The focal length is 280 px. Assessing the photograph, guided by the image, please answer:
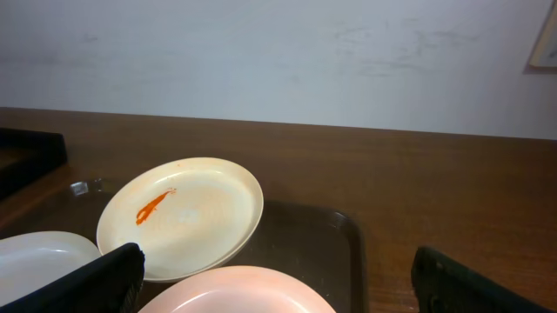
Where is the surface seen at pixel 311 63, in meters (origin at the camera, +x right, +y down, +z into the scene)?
(0.071, -0.186, 0.572)

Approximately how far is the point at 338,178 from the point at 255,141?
19.5 cm

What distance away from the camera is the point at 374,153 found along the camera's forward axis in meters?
0.523

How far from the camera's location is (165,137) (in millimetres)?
582

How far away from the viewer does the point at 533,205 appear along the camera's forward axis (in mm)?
391

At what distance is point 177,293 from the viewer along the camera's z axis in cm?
24.9

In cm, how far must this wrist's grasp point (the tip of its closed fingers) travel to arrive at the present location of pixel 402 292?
23.7

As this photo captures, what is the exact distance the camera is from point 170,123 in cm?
64.8

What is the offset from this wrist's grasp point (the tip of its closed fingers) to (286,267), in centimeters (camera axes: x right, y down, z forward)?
(1.2, 8.4, 20.4)

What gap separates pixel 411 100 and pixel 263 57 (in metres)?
0.316

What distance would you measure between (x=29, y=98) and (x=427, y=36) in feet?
3.065

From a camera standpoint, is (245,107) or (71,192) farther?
(245,107)

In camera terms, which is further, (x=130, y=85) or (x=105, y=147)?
(x=130, y=85)

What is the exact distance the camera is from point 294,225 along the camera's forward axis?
35.5 centimetres

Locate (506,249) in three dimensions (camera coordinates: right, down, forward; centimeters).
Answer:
(26.5, 10.9, 32.0)

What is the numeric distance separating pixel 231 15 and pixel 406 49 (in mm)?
345

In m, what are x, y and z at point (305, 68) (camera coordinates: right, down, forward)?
(0.061, -0.178, 0.577)

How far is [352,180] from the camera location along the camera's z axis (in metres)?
0.447

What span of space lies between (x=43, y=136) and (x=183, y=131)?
23.8 centimetres

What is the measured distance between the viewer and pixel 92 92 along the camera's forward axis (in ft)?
2.220

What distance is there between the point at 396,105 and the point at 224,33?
38.3 cm

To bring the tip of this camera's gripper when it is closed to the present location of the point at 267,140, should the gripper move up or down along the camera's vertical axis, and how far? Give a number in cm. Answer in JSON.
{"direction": "up", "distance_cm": 6.5}

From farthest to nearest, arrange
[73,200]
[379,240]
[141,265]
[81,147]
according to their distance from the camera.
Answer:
1. [81,147]
2. [73,200]
3. [379,240]
4. [141,265]

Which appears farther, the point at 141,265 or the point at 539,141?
the point at 539,141

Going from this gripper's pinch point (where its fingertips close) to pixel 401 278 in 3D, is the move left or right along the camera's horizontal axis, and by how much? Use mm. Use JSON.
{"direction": "right", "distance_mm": 128}

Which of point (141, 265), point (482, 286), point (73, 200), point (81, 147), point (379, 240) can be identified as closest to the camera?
point (482, 286)

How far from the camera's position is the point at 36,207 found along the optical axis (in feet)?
1.247
